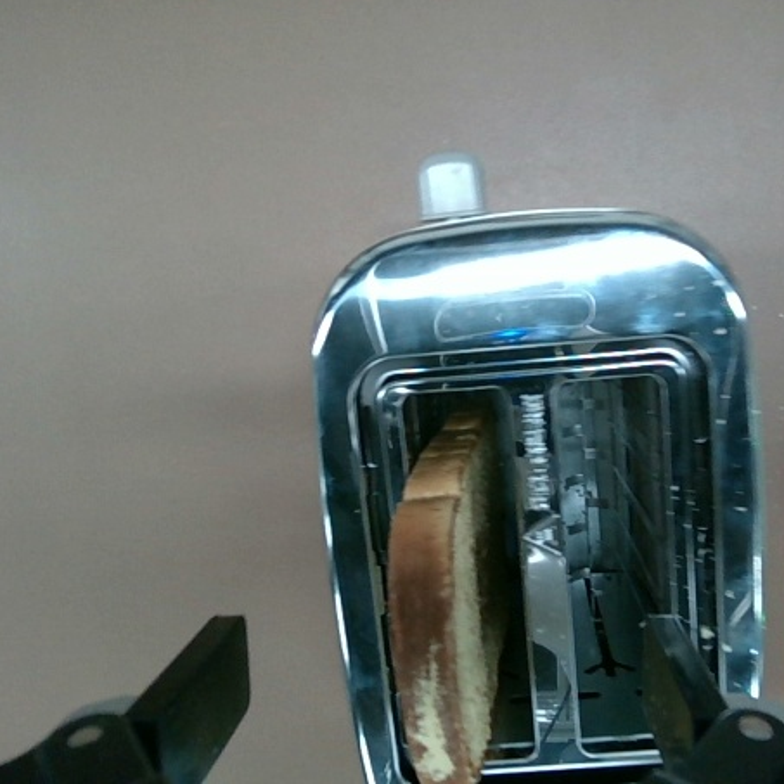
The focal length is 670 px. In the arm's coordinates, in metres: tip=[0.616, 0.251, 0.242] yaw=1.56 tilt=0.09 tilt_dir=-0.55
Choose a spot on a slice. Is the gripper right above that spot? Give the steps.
Slice: at (447, 585)
Spot straight below the gripper: (460, 571)
Error right in the image ≈ -0.003 m
Error up in the image ≈ -0.002 m
Image right, in the arm's axes = (cos(yaw), sin(yaw)) = (cos(1.56), sin(1.56)) = (0.011, 1.000)
Image up, in the arm's axes = (-sin(yaw), cos(yaw)) = (-1.000, 0.011)
Move = error right × image right + error up × image up = -0.003 × (0.011, 1.000) + (-0.002) × (-1.000, 0.011) = (0.002, -0.003) m
Goal = tip + move = (0.616, 0.251) + (0.002, -0.003) = (0.618, 0.248) m
Length of the move = √(0.002² + (-0.003)²) = 0.004 m
Lined up (within 0.02 m)? 0.004 < 0.02, so yes
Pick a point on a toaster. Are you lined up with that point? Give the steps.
Toaster: at (585, 324)
Spot straight below the gripper: (460, 571)
Error right in the image ≈ 0.039 m
Error up in the image ≈ 0.068 m
Image right, in the arm's axes = (cos(yaw), sin(yaw)) = (cos(1.56), sin(1.56)) = (0.011, 1.000)
Image up, in the arm's axes = (-sin(yaw), cos(yaw)) = (-1.000, 0.011)
Move = error right × image right + error up × image up = 0.039 × (0.011, 1.000) + 0.068 × (-1.000, 0.011) = (-0.068, 0.040) m
Goal = tip + move = (0.616, 0.251) + (-0.068, 0.040) = (0.548, 0.291) m
Length of the move = √((-0.068)² + 0.040²) = 0.079 m
Lined up (within 0.02 m)? 0.079 ≥ 0.02, so no
